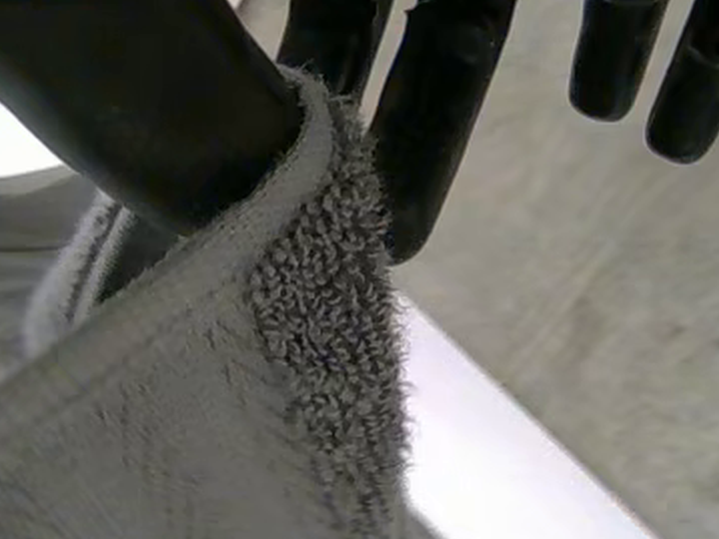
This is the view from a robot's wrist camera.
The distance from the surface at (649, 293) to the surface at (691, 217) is 7 cm.
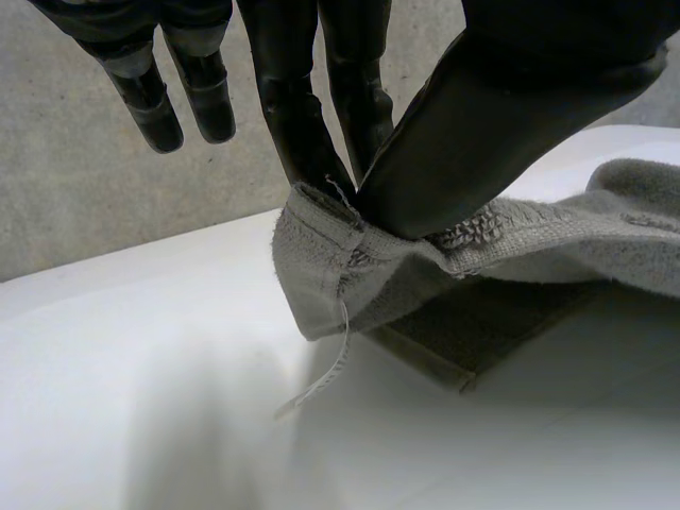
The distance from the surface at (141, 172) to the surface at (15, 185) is 16 cm.
